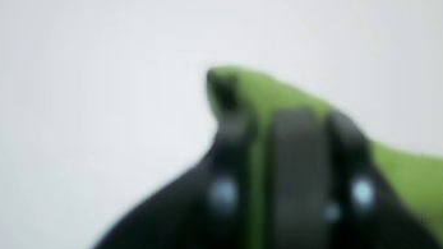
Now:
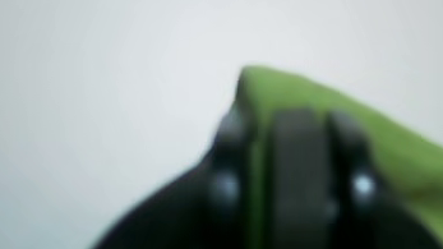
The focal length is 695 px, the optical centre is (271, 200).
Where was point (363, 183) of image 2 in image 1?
on the gripper
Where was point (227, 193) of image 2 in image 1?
on the gripper
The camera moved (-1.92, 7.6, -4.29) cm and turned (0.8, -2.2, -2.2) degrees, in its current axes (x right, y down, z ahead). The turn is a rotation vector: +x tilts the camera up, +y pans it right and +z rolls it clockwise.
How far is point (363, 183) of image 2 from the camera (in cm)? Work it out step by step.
Match in image 1: it moves with the camera, so can't triangulate
Depth ≈ 10.1 cm
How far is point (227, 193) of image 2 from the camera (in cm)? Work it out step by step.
Match in image 1: it moves with the camera, so can't triangulate
Depth ≈ 9.9 cm
